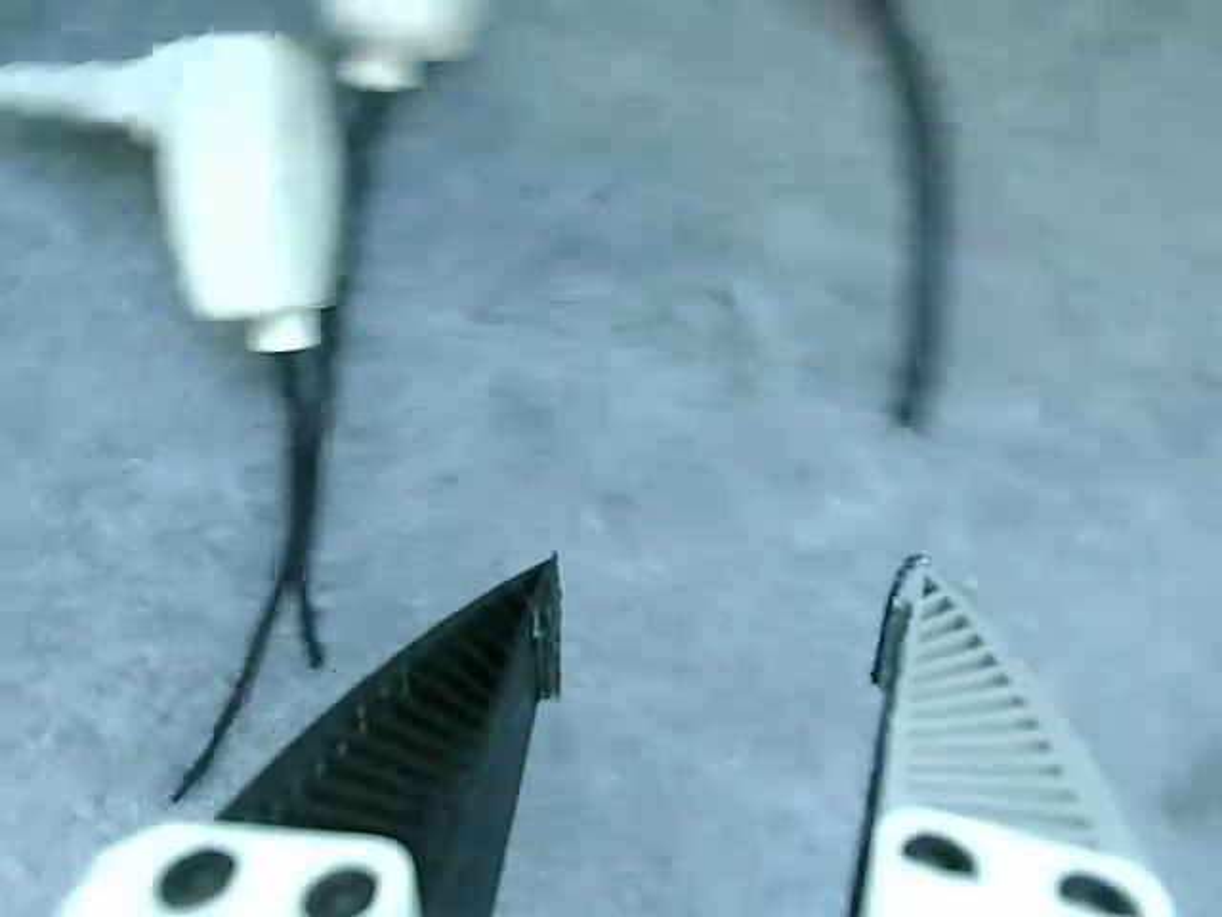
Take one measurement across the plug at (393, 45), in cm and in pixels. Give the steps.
Real size ≈ 2.5 cm
Opposite edges: (340, 45), (472, 45)
Size in pixels = 472 - 340 = 132 px
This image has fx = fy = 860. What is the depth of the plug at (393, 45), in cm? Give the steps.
Distance = focal length · real size / size in pixels = 860 · 2.5 / 132 = 16.3 cm
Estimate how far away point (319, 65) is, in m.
0.167
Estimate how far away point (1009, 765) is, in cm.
8.6
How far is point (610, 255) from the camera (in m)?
0.171
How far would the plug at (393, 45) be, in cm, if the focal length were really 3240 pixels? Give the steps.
Distance = focal length · real size / size in pixels = 3240 · 2.5 / 132 = 61.4 cm
